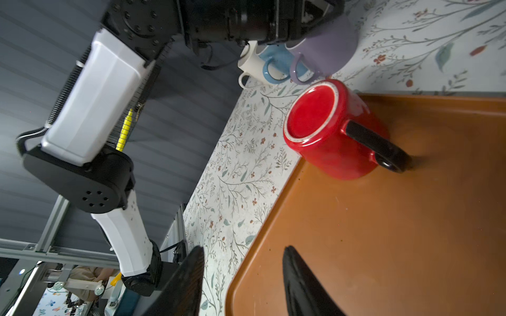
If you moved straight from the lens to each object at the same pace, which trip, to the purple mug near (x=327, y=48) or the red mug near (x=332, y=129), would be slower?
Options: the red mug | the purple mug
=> the purple mug
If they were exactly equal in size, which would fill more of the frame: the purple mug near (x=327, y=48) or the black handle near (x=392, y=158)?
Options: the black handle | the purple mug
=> the black handle
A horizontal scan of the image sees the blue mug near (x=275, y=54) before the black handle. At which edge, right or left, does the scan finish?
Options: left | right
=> right
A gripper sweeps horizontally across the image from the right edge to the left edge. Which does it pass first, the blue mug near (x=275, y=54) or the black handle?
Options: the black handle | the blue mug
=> the black handle
